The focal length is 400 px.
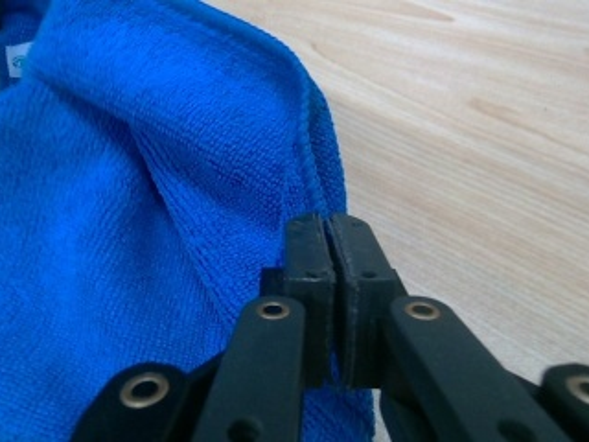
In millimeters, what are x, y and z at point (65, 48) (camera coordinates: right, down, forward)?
(-95, -72, 163)

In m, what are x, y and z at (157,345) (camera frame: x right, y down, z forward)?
(-0.041, 0.037, 0.120)

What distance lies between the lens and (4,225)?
157mm

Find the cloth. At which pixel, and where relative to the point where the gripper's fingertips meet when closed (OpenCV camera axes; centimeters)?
[83,238], offset (-8.6, 0.0, 3.5)

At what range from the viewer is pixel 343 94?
0.20 meters

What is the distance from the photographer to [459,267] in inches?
5.53

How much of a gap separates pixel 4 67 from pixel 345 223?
215 mm

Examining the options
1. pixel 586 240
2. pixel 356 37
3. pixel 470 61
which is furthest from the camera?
pixel 356 37

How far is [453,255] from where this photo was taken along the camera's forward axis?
0.14 m

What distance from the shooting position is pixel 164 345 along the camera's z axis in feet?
0.39

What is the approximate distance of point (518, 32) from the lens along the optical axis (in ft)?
0.66

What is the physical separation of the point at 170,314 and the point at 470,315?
0.321 feet

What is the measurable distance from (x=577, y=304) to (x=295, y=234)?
10.0cm

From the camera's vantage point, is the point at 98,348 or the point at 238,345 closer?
the point at 238,345

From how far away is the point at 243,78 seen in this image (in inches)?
5.53

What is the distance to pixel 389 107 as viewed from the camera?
186 millimetres

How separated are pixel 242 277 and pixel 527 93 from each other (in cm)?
15.0

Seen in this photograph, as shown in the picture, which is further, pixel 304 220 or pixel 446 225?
pixel 446 225
